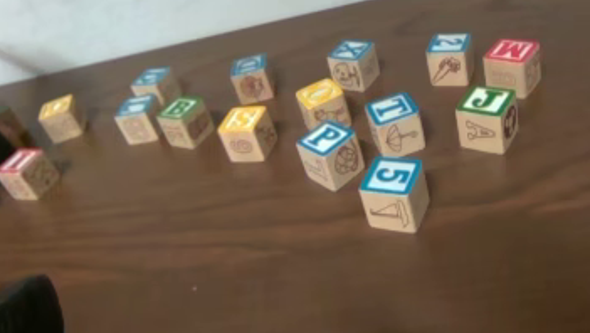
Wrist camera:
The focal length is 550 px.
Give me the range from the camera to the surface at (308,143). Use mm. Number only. 356
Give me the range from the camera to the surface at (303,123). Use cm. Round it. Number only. 43
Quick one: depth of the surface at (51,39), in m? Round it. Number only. 0.65
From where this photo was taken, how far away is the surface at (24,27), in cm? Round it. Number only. 64
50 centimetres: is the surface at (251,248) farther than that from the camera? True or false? False.
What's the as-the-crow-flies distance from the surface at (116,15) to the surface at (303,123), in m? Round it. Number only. 0.32
